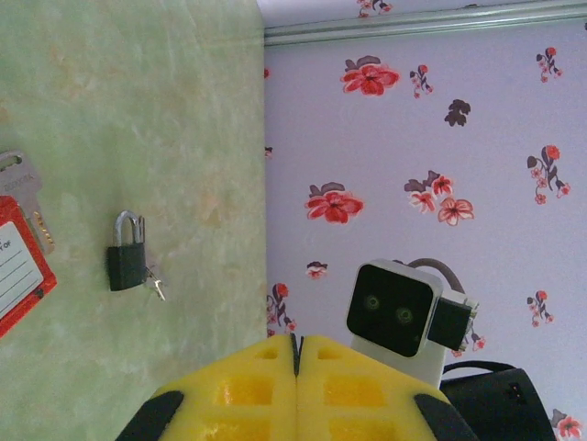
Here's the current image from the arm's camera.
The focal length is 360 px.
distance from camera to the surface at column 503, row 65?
28.2 inches.
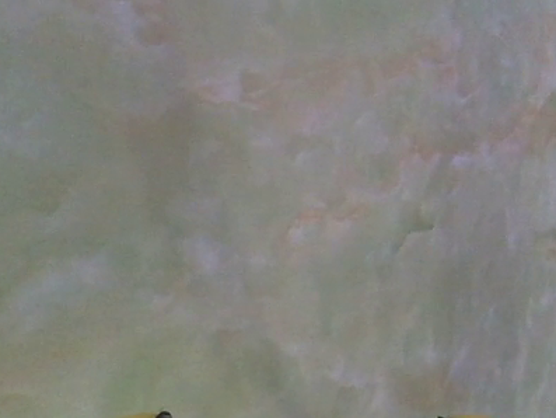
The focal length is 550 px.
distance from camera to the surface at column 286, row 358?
6.1 inches.
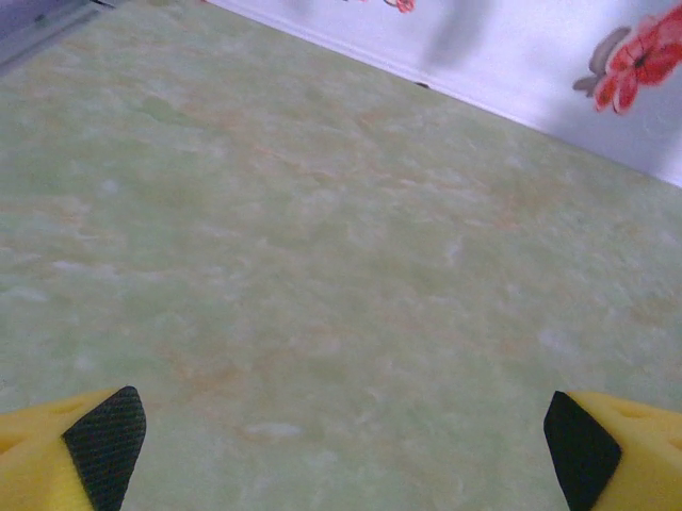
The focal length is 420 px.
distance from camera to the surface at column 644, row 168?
20.7 inches.
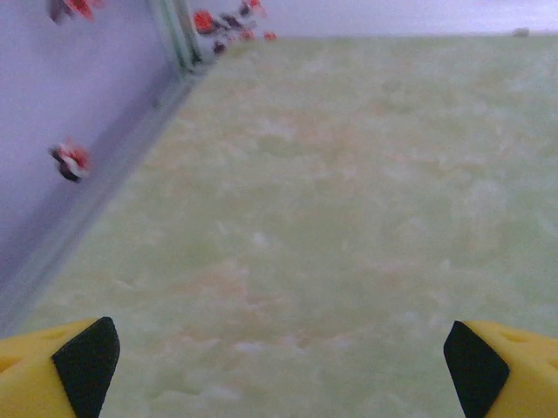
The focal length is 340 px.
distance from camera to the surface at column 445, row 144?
10.6 inches.
